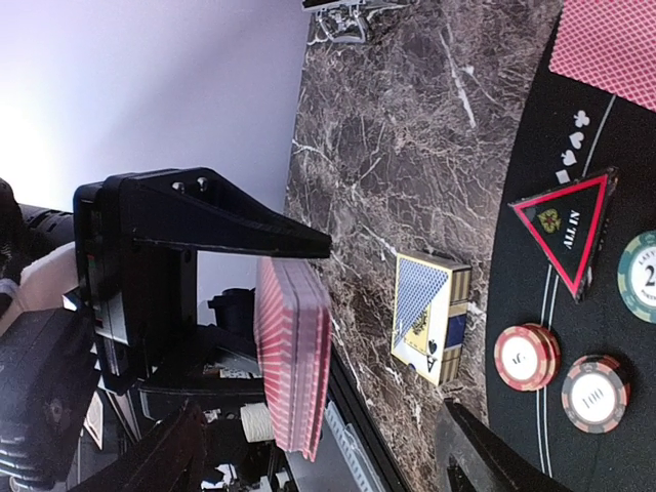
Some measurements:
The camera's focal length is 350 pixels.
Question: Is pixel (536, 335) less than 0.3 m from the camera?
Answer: yes

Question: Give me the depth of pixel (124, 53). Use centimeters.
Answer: 42.8

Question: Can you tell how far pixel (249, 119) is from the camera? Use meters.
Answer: 0.560

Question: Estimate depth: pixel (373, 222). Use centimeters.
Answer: 34.6

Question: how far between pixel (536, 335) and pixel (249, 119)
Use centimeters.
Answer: 53.2

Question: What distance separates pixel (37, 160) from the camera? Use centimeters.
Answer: 45.8

